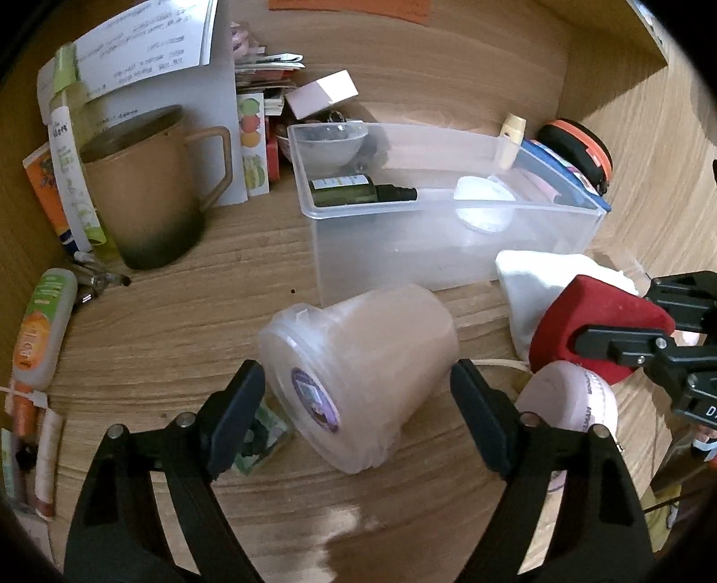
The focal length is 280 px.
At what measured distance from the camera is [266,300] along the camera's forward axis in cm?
16.2

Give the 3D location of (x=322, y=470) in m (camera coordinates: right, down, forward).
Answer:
(-0.016, 0.077, 0.102)

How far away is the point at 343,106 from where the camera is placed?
27.7cm

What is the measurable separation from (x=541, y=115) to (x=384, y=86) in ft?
1.001

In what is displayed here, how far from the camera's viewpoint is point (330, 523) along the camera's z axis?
0.085 metres

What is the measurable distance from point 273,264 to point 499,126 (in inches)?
16.23

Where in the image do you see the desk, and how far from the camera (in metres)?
(147, 323), 0.139 metres

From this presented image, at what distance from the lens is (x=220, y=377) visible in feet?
0.411

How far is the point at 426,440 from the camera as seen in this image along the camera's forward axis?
0.373 feet

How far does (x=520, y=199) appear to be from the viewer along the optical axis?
0.860ft

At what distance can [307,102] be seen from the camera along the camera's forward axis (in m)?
0.218

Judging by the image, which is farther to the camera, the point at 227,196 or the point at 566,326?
the point at 227,196

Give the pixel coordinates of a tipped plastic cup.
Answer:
[359, 376]

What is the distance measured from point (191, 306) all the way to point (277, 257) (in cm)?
6.9

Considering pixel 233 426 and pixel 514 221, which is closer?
pixel 233 426

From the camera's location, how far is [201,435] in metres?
0.061

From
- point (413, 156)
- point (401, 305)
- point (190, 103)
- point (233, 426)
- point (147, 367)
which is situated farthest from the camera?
point (413, 156)

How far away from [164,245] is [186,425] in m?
0.152

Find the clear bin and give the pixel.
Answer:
[449,251]

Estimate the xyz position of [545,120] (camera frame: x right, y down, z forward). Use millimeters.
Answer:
(337, -310, 344)
